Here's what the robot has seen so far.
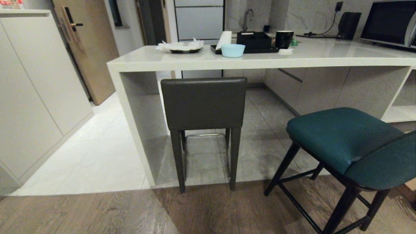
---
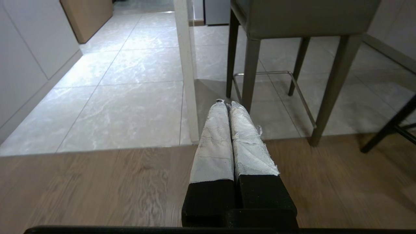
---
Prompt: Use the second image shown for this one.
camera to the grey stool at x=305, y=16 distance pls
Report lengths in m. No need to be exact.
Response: 0.62 m

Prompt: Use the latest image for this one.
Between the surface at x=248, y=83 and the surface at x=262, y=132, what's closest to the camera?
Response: the surface at x=248, y=83

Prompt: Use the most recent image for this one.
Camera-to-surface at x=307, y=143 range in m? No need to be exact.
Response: 1.03 m

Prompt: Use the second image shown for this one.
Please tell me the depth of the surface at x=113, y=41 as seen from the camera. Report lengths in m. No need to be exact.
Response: 2.08 m

